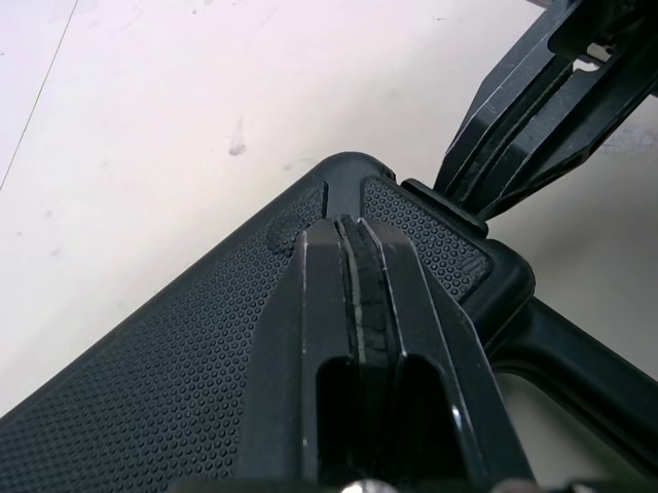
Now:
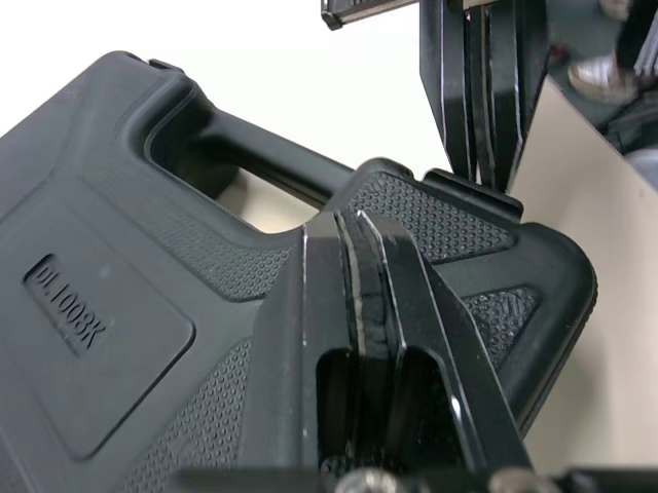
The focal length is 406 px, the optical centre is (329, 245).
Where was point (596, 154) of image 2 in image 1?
out of view
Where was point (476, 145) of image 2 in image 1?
moved
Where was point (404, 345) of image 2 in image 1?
on the gripper
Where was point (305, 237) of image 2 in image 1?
on the gripper
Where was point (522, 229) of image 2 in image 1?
on the gripper
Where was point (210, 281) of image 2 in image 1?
moved
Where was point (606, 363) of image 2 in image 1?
out of view
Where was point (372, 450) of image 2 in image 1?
on the gripper
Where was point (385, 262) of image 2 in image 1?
on the gripper
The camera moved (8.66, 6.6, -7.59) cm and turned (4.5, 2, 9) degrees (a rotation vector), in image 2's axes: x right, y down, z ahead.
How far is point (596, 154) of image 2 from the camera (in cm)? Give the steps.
Match in image 1: out of view, so can't triangulate
Estimated depth ≈ 18.2 cm
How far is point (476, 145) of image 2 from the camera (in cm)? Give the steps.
Match in image 1: it moved, so can't triangulate
Estimated depth ≈ 12.1 cm
